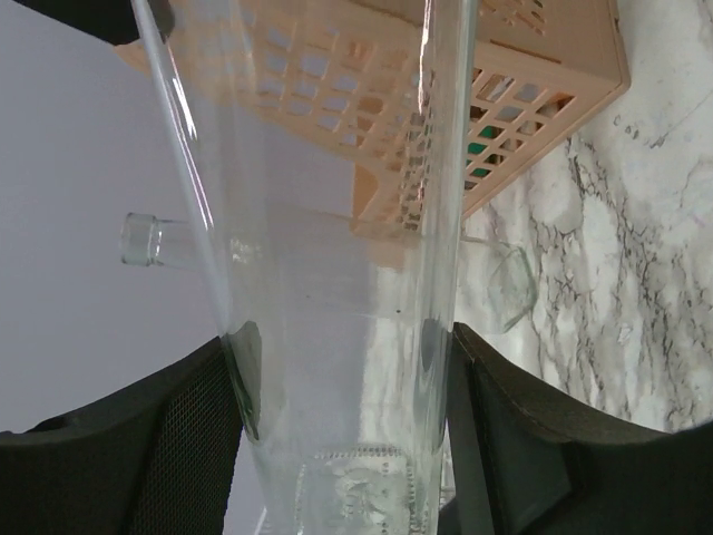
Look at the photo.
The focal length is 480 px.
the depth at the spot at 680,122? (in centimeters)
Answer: 22.9cm
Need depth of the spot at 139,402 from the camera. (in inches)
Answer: 3.4in
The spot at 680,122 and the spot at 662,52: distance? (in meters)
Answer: 0.045m
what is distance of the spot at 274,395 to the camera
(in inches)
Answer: 4.6in
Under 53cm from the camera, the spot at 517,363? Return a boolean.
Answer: True
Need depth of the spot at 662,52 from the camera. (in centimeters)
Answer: 24.6cm
